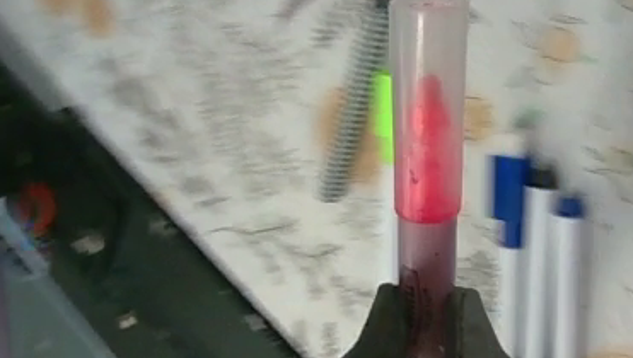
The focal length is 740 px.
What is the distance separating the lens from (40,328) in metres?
0.53

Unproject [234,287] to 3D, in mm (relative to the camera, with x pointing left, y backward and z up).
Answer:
(40, -380, -55)

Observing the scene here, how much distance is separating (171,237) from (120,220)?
1.67 inches

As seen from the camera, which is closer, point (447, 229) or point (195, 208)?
point (447, 229)

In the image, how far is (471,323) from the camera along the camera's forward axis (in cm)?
11.2

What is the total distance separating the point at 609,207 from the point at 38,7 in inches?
13.21

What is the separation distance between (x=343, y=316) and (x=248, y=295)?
0.06m

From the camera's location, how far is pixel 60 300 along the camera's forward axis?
501 mm

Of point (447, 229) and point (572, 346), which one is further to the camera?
point (572, 346)

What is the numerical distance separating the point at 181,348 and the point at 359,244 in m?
0.15

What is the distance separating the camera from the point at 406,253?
0.14 meters

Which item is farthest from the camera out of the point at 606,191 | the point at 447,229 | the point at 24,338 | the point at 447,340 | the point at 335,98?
the point at 24,338

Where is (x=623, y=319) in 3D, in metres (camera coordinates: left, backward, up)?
(-0.105, -0.240, -0.049)

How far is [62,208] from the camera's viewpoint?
0.46 metres

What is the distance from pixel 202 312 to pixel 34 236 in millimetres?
152

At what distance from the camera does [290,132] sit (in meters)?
0.33

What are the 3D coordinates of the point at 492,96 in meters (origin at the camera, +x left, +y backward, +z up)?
(-0.062, -0.255, 0.029)

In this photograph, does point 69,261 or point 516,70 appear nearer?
point 516,70

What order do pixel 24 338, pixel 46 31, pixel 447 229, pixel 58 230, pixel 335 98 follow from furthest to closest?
pixel 24 338
pixel 58 230
pixel 46 31
pixel 335 98
pixel 447 229

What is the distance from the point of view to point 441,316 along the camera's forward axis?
0.12 metres

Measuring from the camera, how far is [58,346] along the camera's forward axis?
0.52 meters

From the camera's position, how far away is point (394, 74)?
0.418 ft

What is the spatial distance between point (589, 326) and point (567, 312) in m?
0.01
